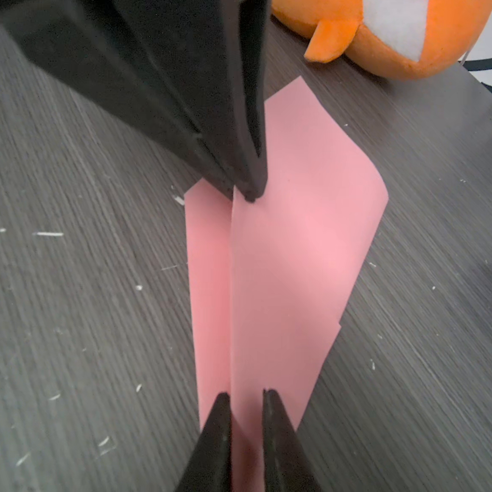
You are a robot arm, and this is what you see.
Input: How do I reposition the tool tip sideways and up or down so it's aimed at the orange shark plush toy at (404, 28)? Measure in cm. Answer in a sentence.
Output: Relative to where the gripper currently aims, the orange shark plush toy at (404, 28) lies 12.2 cm right and 12.6 cm up.
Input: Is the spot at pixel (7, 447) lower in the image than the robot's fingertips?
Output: Yes.
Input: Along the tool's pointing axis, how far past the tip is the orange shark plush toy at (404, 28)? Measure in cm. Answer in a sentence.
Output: Along where the gripper points, the separation between its tips and the orange shark plush toy at (404, 28) is 20.2 cm.
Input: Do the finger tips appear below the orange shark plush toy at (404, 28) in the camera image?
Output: Yes.
